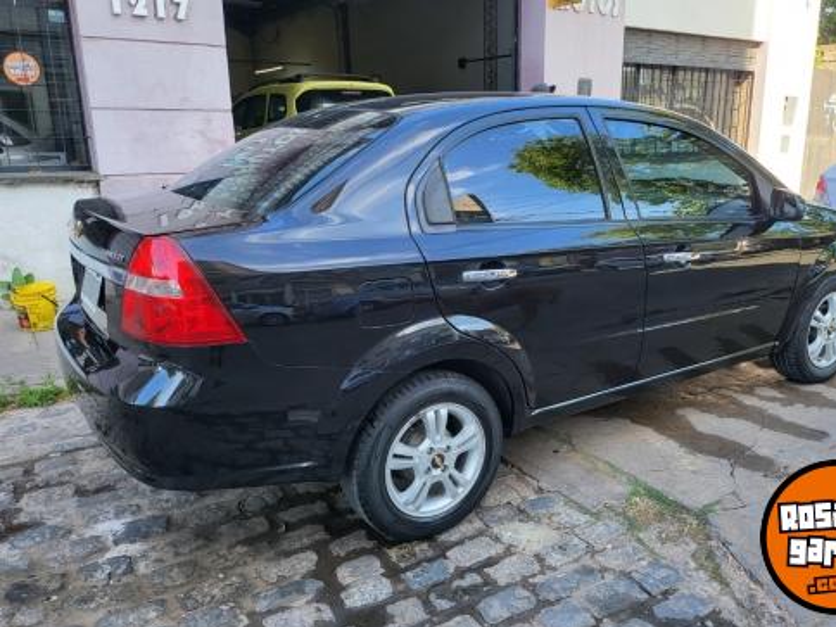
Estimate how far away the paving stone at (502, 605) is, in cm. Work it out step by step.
Endpoints: (481, 615), (531, 593)
Real span ≈ 18.2 cm
Apparent span = sqrt((531 - 481)^2 + (615 - 593)^2) = 55 px
Focal length ≈ 780 px
Depth = focal length * real span / apparent span = 780 * 18.2 / 55 = 258.1 cm
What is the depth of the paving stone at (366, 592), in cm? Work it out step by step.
Endpoints: (342, 599), (392, 586)
Real span ≈ 17.8 cm
Apparent span = sqrt((392 - 342)^2 + (599 - 586)^2) = 52 px
Depth = focal length * real span / apparent span = 780 * 17.8 / 52 = 267.0 cm
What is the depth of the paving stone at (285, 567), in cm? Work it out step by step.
Endpoints: (259, 577), (318, 558)
Real span ≈ 22.1 cm
Apparent span = sqrt((318 - 259)^2 + (577 - 558)^2) = 62 px
Depth = focal length * real span / apparent span = 780 * 22.1 / 62 = 278.0 cm
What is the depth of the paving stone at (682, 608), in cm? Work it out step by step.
Endpoints: (654, 606), (713, 608)
Real span ≈ 19.5 cm
Apparent span = sqrt((713 - 654)^2 + (608 - 606)^2) = 59 px
Depth = focal length * real span / apparent span = 780 * 19.5 / 59 = 257.8 cm
